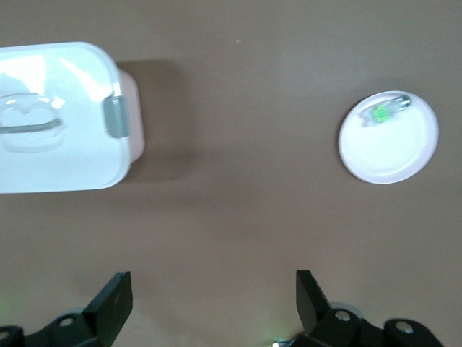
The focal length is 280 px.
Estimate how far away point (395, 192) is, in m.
0.590
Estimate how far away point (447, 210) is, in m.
0.588
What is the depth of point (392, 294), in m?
0.643
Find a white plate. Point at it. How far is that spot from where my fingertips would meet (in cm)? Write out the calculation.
Where the fingertips would meet: at (214, 276), depth ~ 16.4 cm
White plate: at (384, 153), depth ~ 57.2 cm
Ahead = object depth - fingertip depth = 57.2 - 16.4 = 40.8 cm
Right of the fingertips ~ 32.3 cm
Down from the fingertips ~ -10.3 cm
Straight-line distance = sqrt(ahead**2 + right**2 + down**2) = sqrt(40.8**2 + 32.3**2 + (-10.3)**2) = 53.0 cm
